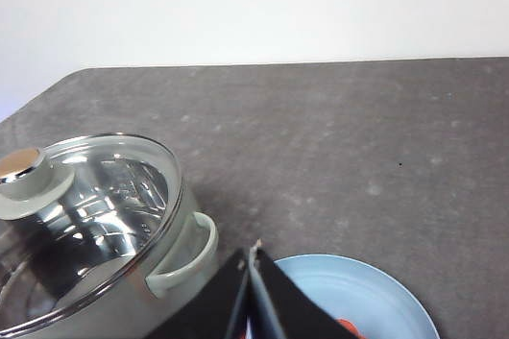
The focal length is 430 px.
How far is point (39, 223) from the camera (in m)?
0.436
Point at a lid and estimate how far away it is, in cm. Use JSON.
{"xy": [27, 244], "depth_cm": 42.7}
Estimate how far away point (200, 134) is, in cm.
68.7
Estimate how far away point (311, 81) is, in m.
0.748
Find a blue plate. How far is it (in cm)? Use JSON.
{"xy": [351, 289], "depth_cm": 40.2}
